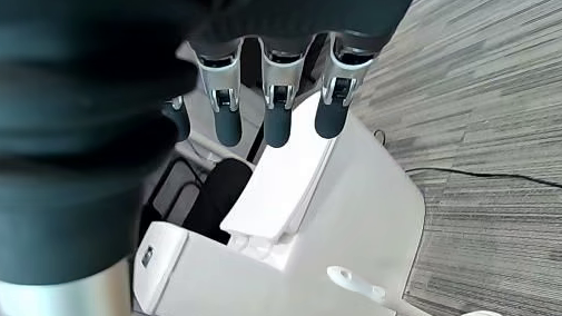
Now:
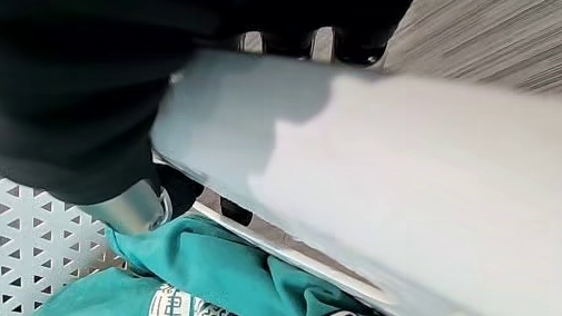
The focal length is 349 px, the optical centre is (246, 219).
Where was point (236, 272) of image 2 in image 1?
out of view
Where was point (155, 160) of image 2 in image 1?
moved
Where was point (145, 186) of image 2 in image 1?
moved
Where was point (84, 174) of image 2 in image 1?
on the gripper
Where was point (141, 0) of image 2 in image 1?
on the gripper
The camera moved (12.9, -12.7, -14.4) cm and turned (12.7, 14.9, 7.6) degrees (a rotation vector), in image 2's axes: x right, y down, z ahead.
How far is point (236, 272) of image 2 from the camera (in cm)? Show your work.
Match in image 1: out of view, so can't triangulate
Depth: about 16.0 cm
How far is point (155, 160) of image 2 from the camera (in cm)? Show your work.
Match in image 1: it moved, so can't triangulate
Depth: about 8.8 cm
